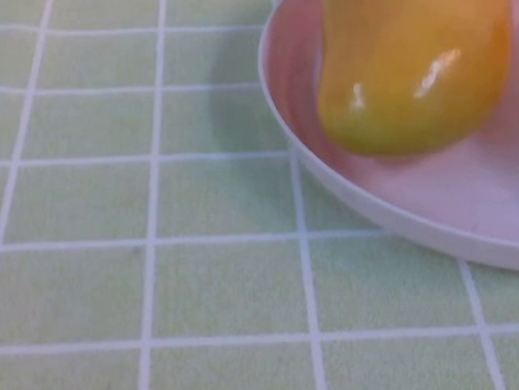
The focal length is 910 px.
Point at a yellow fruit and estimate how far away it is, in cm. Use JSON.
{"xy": [416, 61], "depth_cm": 27.3}
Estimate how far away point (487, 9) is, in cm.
28.9
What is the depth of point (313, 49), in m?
0.351
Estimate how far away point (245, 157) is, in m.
0.317
